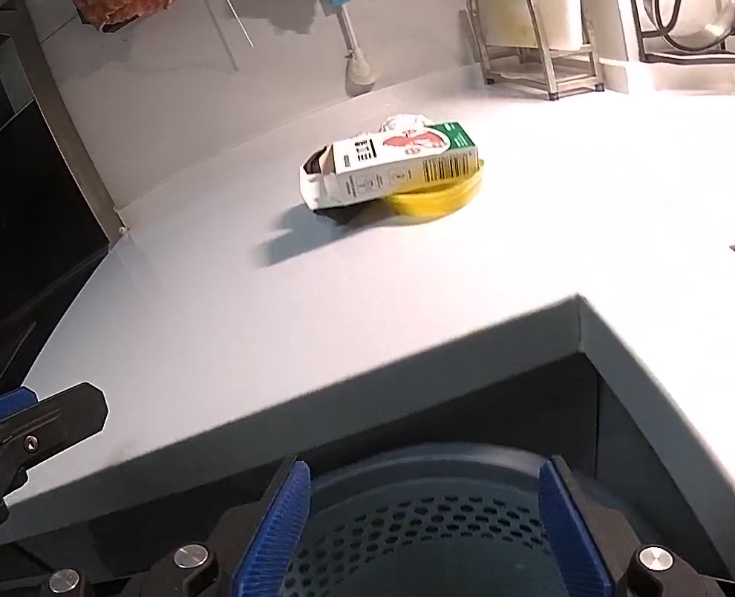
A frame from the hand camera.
[INFO] the bin located at (x=422, y=509) observed depth: 10.1 inches
[INFO] depth of pixel (x=624, y=595): 2.2 inches
[INFO] range to pixel (x=132, y=451): 8.7 inches
[INFO] farther from camera (pixel (x=81, y=396) vs pixel (x=176, y=335)): Pixel (x=176, y=335)
